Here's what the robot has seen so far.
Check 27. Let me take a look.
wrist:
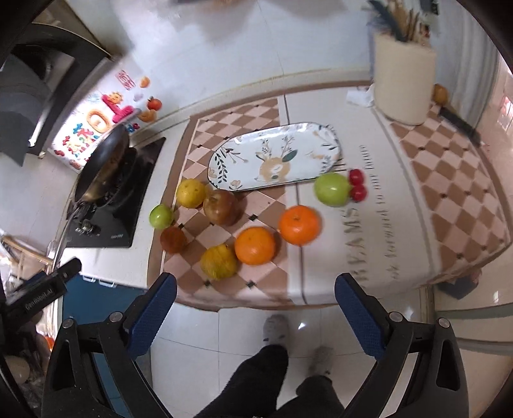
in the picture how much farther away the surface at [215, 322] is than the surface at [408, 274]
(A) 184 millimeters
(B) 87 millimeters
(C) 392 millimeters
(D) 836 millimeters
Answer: D
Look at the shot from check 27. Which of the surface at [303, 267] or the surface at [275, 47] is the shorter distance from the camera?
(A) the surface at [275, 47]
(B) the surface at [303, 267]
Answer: B
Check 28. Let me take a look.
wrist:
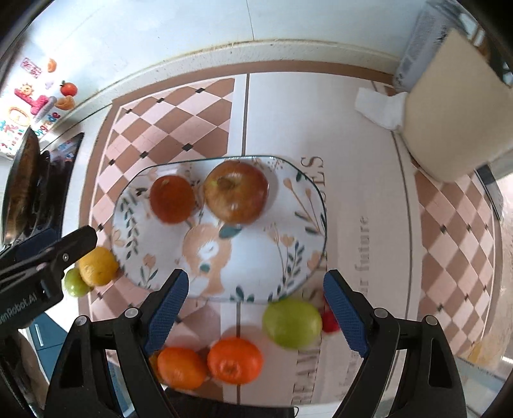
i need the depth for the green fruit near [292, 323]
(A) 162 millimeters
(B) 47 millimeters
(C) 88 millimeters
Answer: A
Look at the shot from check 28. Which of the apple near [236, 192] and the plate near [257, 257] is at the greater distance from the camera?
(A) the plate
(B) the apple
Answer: A
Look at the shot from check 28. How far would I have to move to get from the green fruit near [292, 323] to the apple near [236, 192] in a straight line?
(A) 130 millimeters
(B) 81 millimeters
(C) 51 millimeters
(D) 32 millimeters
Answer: A
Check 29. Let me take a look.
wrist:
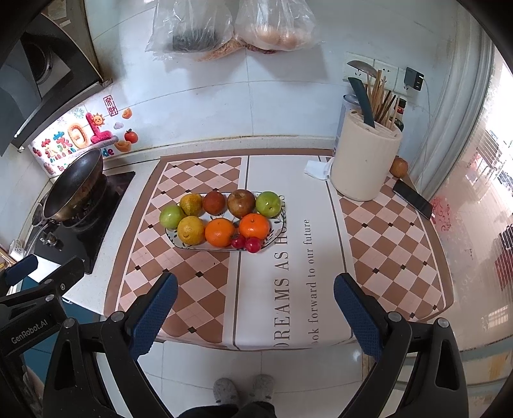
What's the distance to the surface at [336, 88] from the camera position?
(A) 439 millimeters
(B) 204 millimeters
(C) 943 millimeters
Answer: A
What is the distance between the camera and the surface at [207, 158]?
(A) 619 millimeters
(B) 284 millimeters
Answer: A
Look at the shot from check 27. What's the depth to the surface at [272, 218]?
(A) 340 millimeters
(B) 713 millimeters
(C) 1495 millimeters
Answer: A
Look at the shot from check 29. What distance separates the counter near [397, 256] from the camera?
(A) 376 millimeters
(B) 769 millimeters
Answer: A
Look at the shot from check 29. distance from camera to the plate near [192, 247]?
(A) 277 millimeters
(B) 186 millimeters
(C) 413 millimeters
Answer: C
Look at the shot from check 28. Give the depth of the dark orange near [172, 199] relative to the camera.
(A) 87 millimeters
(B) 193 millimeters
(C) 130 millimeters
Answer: B
